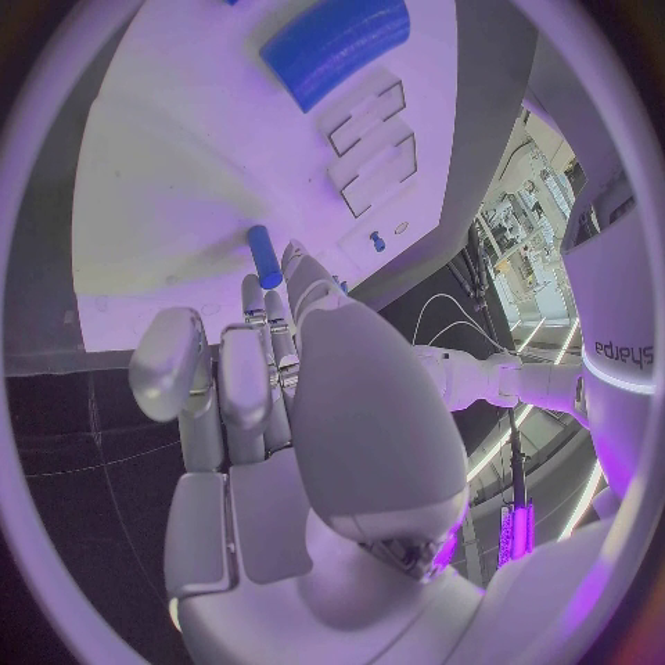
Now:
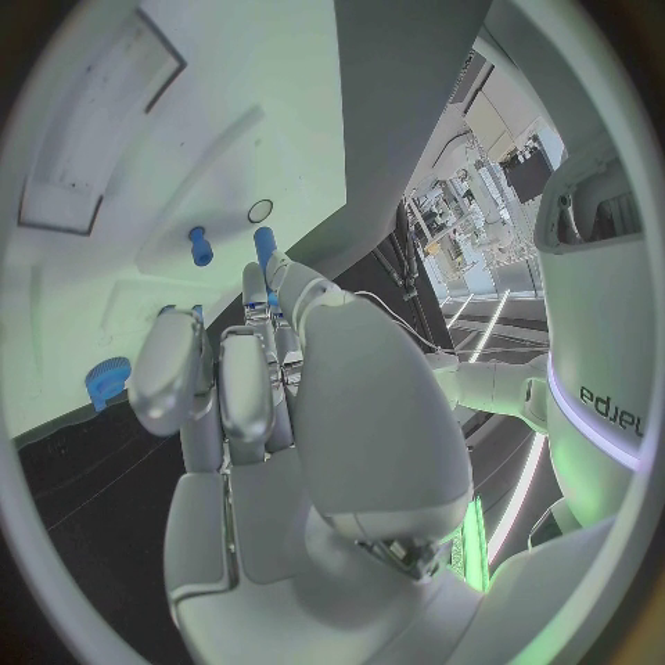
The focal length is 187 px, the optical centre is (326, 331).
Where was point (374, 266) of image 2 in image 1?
[447, 278]
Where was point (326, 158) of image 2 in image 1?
[431, 201]
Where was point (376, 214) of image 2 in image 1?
[453, 232]
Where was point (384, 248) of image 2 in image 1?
[457, 262]
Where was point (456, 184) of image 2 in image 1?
[524, 196]
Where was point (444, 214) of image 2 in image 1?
[513, 228]
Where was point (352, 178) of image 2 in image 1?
[442, 210]
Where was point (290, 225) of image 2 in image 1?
[405, 238]
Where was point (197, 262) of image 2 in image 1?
[373, 250]
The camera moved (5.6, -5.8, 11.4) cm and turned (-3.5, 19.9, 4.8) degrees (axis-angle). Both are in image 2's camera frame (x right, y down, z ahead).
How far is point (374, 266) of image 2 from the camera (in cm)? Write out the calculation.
Same point in image 1: (447, 278)
Lens distortion: too large to triangulate
Estimated depth ~ 64.8 cm
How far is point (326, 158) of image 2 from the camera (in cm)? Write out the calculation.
Same point in image 1: (431, 201)
Lens distortion: too large to triangulate
Estimated depth ~ 12.9 cm
